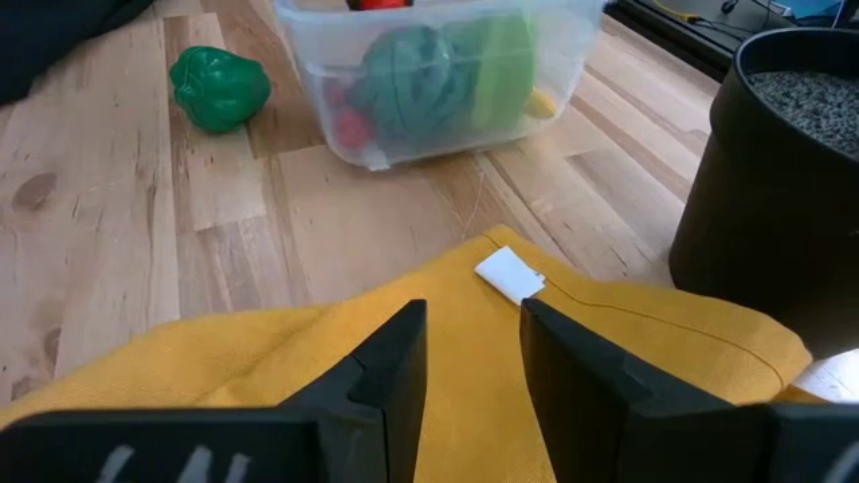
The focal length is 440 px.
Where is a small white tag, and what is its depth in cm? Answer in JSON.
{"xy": [510, 274], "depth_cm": 18.8}
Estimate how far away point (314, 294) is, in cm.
19.7
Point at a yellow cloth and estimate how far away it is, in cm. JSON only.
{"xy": [443, 341], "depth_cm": 17.4}
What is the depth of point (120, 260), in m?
0.201
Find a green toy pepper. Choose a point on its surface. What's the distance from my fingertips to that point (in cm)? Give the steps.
Where the fingertips would meet: pixel (478, 319), depth ≈ 10.9 cm
Green toy pepper: pixel (219, 87), depth ≈ 24.7 cm
Forward = object depth − fingertip depth = 24.7 − 10.9 = 13.8 cm
Right of the fingertips ≈ -13.2 cm
Down from the fingertips ≈ -10.7 cm
Distance = √(forward² + right² + down²) = √(13.8² + (-13.2)² + (-10.7)²) = 21.9 cm
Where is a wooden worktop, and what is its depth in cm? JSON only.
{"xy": [121, 242], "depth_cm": 20.9}
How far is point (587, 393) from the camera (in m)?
0.069
